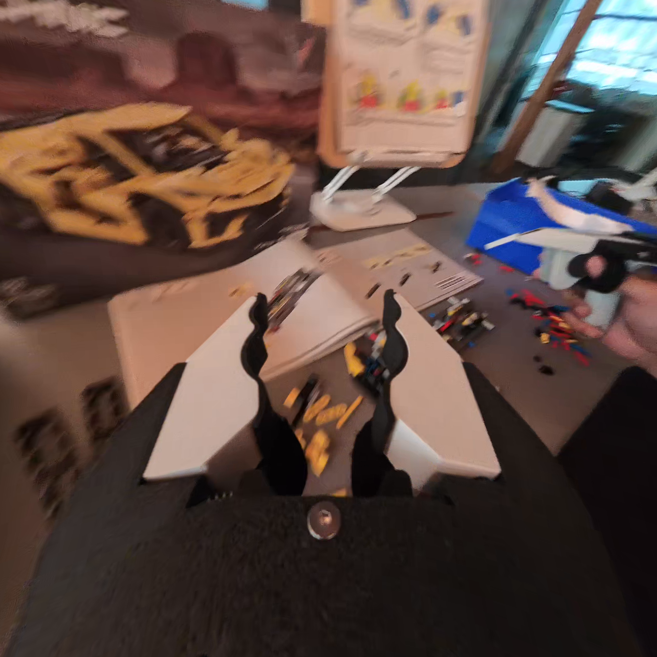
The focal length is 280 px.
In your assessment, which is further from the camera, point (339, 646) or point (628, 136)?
point (628, 136)

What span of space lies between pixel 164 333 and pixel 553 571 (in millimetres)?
345

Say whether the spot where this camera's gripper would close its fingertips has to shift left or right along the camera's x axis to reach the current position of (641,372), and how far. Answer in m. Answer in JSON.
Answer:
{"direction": "right", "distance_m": 0.409}

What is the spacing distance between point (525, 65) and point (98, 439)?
22.673ft

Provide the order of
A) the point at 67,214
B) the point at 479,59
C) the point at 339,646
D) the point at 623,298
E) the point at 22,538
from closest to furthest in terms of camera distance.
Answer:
the point at 339,646 → the point at 22,538 → the point at 67,214 → the point at 623,298 → the point at 479,59

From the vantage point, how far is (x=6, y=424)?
8.87 inches

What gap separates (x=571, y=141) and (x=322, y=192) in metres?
6.46

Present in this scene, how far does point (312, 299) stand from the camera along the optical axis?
0.35 m

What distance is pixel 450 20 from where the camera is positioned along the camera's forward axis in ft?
1.43

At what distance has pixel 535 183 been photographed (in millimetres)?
423

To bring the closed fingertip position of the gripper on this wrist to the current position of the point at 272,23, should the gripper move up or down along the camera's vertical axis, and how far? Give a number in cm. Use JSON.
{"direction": "up", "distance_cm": 28.5}

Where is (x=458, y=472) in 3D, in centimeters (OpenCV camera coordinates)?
(2.9, 3.2, 6.2)

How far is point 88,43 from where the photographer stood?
0.21m

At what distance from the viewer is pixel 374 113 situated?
0.43m

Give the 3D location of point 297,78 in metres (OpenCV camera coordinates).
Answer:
(-0.035, -0.284, 0.313)

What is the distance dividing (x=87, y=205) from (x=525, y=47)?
6585mm

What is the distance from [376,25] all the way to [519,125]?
457.0 centimetres

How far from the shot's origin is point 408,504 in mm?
52

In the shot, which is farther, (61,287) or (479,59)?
(479,59)

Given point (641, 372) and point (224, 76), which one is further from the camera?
point (641, 372)

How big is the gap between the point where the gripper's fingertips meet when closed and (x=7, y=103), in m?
0.29

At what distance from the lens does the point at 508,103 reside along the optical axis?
4828mm

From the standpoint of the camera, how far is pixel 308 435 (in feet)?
0.85

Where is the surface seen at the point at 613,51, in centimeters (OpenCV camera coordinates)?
(450.8, -438.3, 436.7)

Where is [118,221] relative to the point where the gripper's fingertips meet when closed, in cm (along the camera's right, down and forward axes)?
(-22.1, -9.8, 13.8)

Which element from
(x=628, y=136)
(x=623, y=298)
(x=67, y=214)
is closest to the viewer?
(x=67, y=214)

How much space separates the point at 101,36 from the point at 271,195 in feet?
0.65
